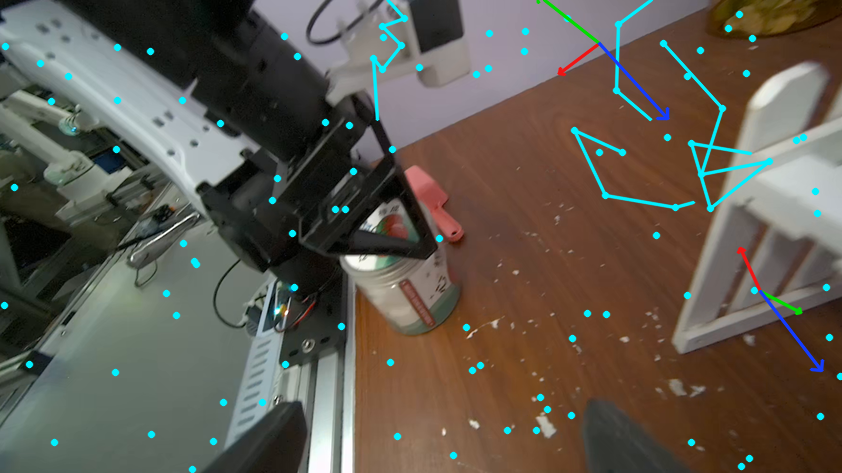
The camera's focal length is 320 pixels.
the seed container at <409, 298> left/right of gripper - left
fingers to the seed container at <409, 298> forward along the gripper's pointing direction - 16.3cm
